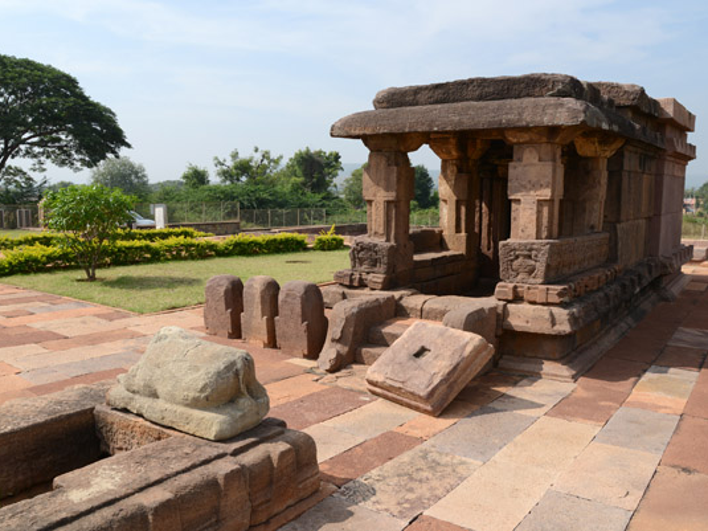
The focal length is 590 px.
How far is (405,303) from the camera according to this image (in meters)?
5.98

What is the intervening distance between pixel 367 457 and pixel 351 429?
44 centimetres

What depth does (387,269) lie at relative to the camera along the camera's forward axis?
627 cm

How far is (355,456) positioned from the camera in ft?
11.7

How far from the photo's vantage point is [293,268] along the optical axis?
44.3 feet

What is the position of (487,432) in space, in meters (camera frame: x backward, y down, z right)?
(-4.00, 1.12, 0.89)

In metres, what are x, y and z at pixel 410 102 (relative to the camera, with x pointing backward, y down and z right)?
(-6.24, -1.71, 0.60)

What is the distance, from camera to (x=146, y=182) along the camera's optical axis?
74.7 m

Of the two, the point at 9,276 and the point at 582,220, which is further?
the point at 9,276

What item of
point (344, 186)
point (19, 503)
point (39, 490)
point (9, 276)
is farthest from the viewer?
point (344, 186)

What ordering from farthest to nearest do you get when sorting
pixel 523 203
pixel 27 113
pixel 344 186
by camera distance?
pixel 344 186
pixel 27 113
pixel 523 203

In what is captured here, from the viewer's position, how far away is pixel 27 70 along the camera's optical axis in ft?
104

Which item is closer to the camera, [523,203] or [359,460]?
[359,460]

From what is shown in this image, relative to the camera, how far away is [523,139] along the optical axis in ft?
18.0

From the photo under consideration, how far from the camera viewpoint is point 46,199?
1097 centimetres

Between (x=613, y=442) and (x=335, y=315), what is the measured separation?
2542 millimetres

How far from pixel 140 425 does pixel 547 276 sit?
12.5 feet

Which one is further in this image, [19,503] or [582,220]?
[582,220]

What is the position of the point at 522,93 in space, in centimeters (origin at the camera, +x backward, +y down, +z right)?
(-562, -162, 158)

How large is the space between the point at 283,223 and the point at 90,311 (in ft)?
78.3

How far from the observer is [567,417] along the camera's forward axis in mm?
4291

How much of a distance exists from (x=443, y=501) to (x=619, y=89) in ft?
19.0

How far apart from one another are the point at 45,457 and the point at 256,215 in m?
28.1
